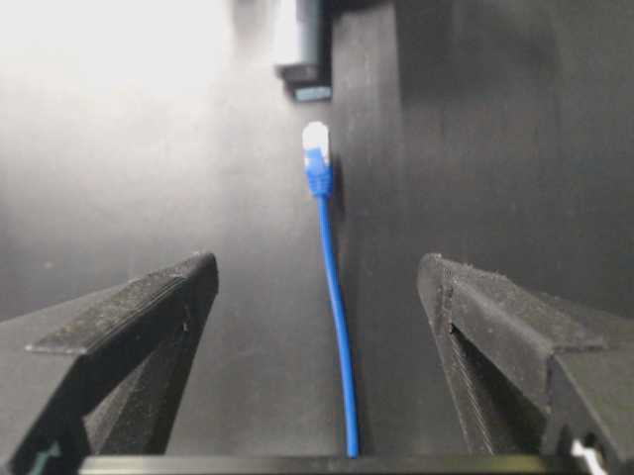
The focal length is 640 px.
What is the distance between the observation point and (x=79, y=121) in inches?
13.50

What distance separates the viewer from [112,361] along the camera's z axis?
0.096 m

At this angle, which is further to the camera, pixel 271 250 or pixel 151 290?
pixel 271 250

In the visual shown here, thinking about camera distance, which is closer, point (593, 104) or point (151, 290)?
point (151, 290)

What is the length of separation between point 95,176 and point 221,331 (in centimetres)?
10.7

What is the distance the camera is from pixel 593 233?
298 mm

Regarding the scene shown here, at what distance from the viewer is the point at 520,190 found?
307 mm

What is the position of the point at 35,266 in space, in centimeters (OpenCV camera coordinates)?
(-13.9, 1.0, 32.3)

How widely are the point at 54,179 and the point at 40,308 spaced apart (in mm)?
68

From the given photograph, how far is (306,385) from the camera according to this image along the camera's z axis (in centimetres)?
29.3

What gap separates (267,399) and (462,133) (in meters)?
0.159

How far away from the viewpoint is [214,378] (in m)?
0.299

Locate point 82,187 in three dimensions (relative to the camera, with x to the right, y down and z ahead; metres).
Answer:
(-0.119, -0.031, 0.332)

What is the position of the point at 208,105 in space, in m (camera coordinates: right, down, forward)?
(-0.055, -0.074, 0.337)

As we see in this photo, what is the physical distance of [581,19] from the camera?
0.328 metres

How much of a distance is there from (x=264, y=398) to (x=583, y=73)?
0.223 meters

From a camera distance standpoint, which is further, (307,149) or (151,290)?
(307,149)

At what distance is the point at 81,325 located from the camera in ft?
0.325

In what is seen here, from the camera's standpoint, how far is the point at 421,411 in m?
0.285

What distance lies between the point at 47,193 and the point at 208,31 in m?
0.122

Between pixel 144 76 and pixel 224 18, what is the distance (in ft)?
0.177
